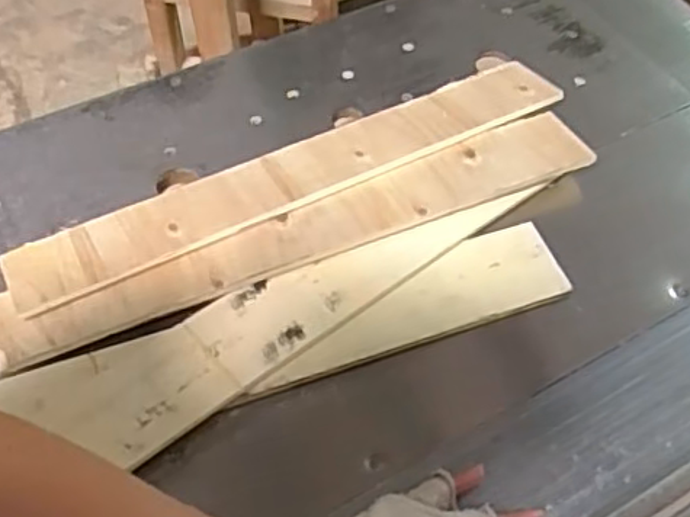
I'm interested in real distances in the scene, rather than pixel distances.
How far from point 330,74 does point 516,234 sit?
0.25m

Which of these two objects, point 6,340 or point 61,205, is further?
point 61,205

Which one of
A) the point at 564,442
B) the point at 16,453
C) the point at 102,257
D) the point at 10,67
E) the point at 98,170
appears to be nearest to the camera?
the point at 16,453

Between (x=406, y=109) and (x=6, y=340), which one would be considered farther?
(x=406, y=109)

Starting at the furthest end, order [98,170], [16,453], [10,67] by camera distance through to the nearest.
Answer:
[10,67] > [98,170] > [16,453]

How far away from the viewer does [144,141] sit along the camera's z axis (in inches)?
30.12

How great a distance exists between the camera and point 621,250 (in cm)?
69.9

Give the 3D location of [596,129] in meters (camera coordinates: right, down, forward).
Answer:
(0.242, -0.123, 0.771)

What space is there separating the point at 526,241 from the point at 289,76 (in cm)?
28.7

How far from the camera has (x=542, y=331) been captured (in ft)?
2.16

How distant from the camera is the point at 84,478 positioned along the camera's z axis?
1.192ft

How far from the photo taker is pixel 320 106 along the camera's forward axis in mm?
795

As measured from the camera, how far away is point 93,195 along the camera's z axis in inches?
28.56

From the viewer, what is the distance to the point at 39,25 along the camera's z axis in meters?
1.81

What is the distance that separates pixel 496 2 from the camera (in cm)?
86.0

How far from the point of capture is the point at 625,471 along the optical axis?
0.59 m

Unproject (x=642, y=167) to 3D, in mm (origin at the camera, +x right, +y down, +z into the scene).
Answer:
(277, -84, 744)

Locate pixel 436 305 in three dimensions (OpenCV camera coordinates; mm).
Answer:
(73, 38, 653)

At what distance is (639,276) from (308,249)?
28.0 cm

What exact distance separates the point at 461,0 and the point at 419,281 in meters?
0.36

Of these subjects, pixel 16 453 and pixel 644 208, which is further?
pixel 644 208

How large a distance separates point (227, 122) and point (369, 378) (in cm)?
29.7

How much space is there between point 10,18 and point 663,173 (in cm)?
154.4
